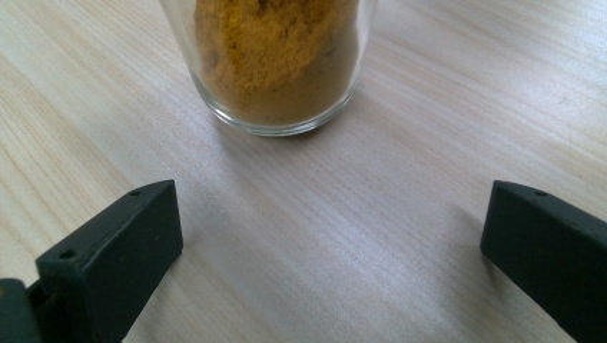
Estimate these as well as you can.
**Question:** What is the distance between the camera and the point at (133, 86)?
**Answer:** Its depth is about 132 mm.

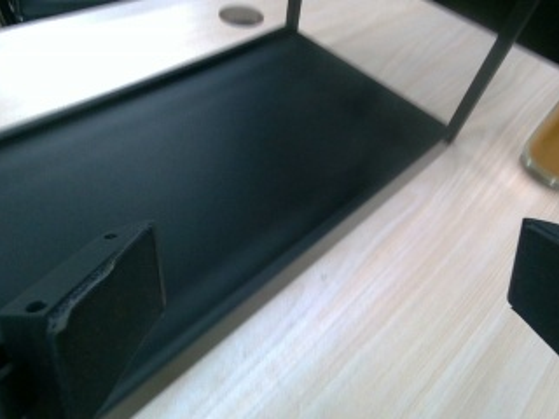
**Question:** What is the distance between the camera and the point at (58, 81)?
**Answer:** Its depth is about 312 mm.

